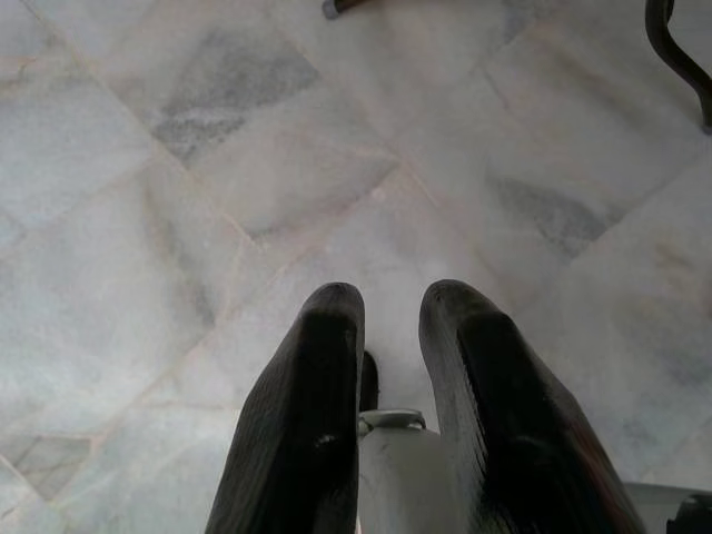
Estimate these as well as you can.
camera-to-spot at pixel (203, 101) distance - 0.674 meters
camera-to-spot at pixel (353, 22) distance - 0.695 meters
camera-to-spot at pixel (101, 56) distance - 0.676 meters
